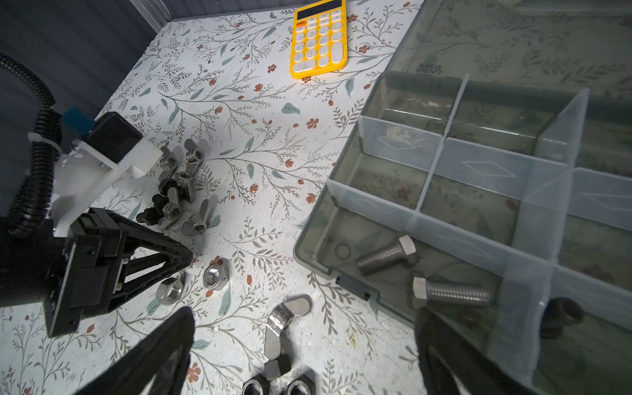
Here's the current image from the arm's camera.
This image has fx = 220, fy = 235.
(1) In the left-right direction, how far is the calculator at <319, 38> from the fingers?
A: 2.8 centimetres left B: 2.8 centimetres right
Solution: B: 2.8 centimetres right
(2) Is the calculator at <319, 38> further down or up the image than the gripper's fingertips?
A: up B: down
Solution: A: up
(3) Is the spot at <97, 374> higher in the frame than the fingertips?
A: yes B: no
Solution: B: no
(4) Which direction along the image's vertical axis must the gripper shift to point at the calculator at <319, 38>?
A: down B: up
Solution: B: up
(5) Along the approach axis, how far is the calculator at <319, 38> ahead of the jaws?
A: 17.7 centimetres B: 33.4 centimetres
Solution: B: 33.4 centimetres
